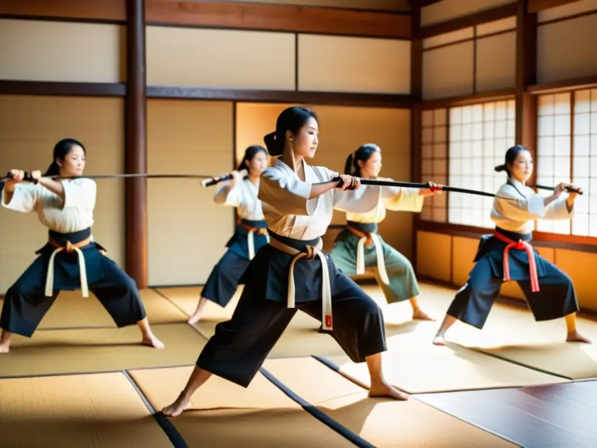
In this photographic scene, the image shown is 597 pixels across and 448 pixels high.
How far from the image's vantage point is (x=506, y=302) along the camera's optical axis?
6406mm

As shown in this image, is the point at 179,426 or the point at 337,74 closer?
the point at 179,426

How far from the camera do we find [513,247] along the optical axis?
15.9 feet

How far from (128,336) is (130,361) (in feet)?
2.30

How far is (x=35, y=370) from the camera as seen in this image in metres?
4.19

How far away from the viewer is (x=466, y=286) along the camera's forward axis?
4.81 meters

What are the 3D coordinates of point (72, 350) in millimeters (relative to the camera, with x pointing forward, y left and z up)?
(4664, 1234, -693)

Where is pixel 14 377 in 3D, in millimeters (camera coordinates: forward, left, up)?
(4000, 1329, -717)

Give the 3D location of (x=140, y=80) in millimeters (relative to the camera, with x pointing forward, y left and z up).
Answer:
(7012, 1295, 1175)

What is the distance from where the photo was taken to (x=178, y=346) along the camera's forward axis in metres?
4.75

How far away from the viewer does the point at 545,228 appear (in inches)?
253

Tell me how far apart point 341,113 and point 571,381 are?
4.23m

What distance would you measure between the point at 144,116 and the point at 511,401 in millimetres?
4427

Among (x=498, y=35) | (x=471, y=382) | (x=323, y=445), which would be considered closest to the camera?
(x=323, y=445)

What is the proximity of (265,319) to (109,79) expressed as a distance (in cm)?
419

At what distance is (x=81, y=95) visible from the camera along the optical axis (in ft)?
22.8

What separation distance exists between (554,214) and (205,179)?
353 centimetres

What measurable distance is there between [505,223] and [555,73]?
6.07 ft

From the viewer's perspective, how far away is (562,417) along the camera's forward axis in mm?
3334

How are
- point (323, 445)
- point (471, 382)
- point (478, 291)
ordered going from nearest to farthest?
point (323, 445) → point (471, 382) → point (478, 291)

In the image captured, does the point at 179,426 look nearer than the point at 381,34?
Yes

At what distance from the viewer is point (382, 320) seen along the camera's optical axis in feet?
11.7

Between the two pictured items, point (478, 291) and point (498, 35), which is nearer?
point (478, 291)
